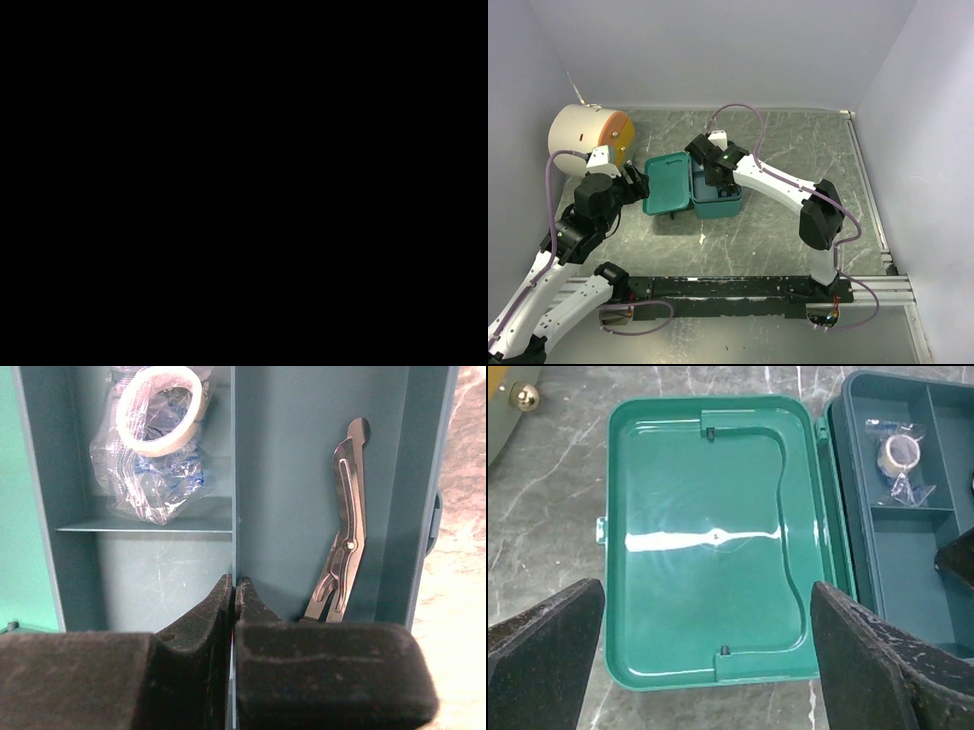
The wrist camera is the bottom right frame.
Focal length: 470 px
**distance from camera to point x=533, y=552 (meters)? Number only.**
0.387

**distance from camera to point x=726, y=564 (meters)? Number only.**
0.347

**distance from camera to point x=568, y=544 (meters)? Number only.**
0.398

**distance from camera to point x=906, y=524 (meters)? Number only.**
0.356

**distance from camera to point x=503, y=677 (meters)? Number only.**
0.080

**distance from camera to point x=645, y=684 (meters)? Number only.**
0.307

